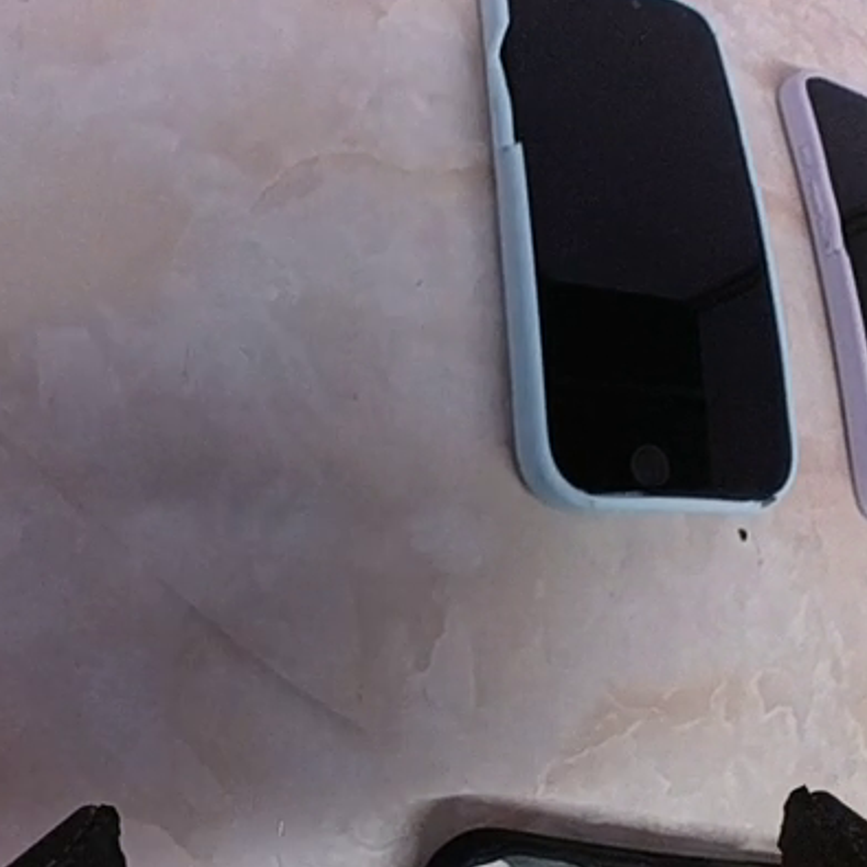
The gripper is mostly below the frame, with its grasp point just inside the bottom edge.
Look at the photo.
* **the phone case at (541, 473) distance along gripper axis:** 8 cm
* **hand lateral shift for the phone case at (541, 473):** 2 cm to the right
